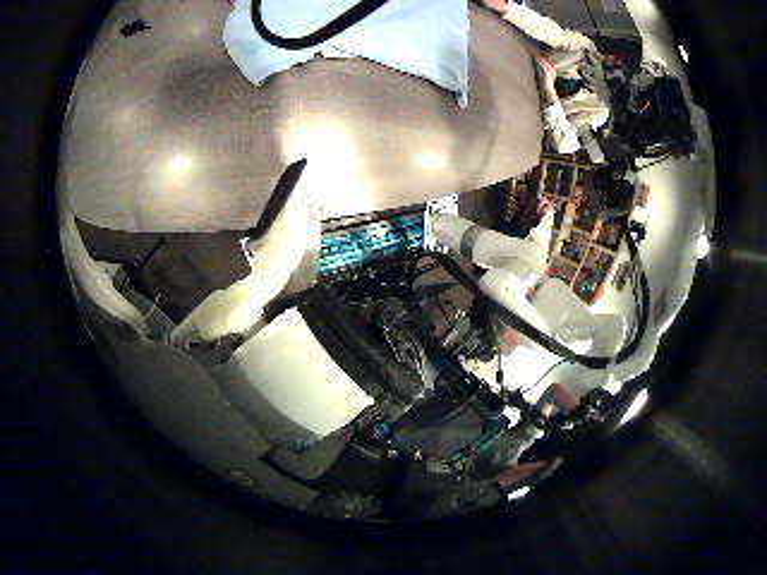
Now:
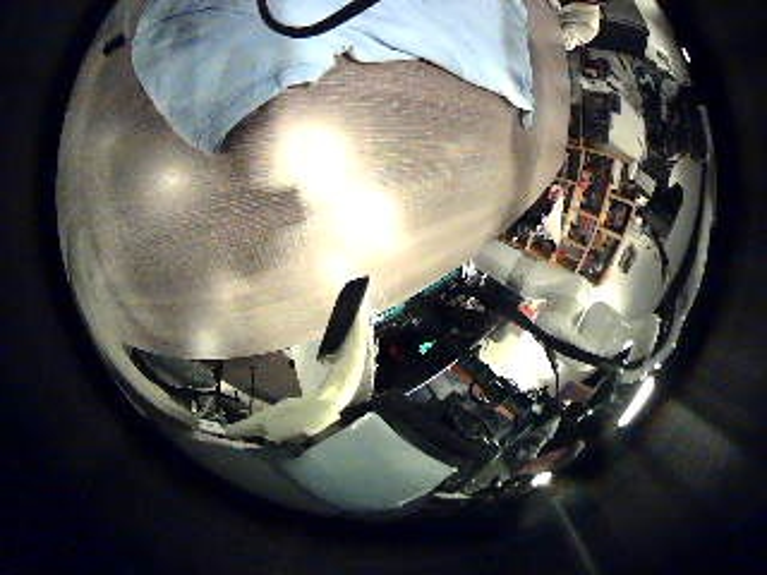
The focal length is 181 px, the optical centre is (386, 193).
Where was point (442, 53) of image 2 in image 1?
[373, 54]
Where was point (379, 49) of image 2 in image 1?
[336, 52]
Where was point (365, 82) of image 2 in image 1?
[329, 67]
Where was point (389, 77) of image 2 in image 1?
[342, 66]
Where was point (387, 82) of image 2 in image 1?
[340, 68]
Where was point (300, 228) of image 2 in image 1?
[287, 128]
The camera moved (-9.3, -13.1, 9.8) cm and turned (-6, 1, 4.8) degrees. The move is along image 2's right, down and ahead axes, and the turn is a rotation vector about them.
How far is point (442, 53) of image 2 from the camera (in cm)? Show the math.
In image 1: (373, 54)
Lens distortion: too large to triangulate
Estimated depth: about 12.6 cm
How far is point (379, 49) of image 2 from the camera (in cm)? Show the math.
In image 1: (336, 52)
Lens distortion: too large to triangulate
Estimated depth: about 10.3 cm
